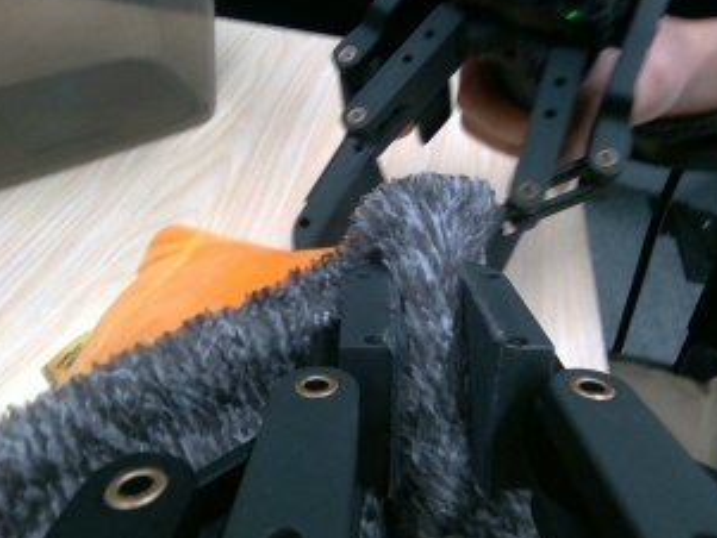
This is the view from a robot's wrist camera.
Comparing how far the spot at [453, 439] and the spot at [580, 308] are from the camera, the nearer is the spot at [453, 439].
Of the spot at [113, 232] and the spot at [432, 39], the one farther from the camera is the spot at [113, 232].
The spot at [432, 39] and the spot at [113, 232] are 0.211 metres apart.
Between the spot at [344, 44] and the spot at [27, 82], the one that lies farther from the camera is the spot at [27, 82].
Measured from the camera, the spot at [153, 29] is 0.302 metres away.
The Euclidean distance from the spot at [344, 44] to the spot at [453, 439] measures 0.131 metres.
Measured in 3D, the distance from the spot at [580, 308] to the spot at [153, 29] is 0.288 metres.
